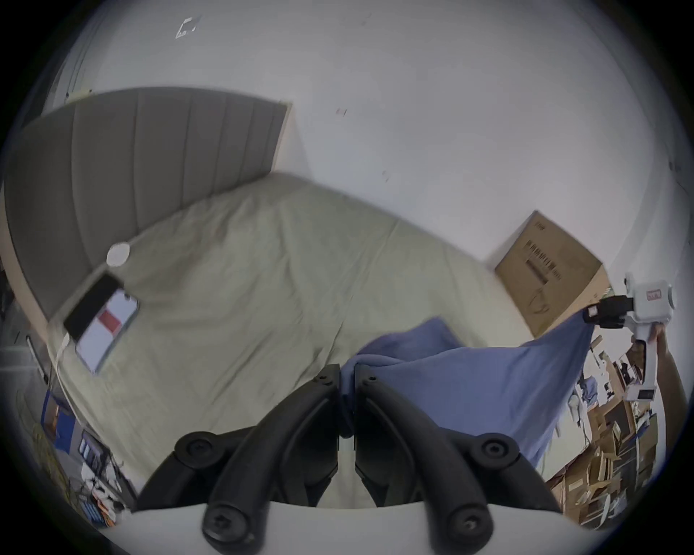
At what distance from the camera does the surface at (234, 379) appear (centimetres)? A rough figure will do. I'd say 23 centimetres.
Which sits closer to the camera, the surface at (363, 261) or the surface at (402, 408), in this frame? The surface at (402, 408) is the nearer one.
Which is further into the scene, the surface at (296, 381) or the surface at (246, 396)? Farther: the surface at (296, 381)
Say the depth of the surface at (335, 105). In centimetres, please. A rough figure will do. About 78 centimetres.
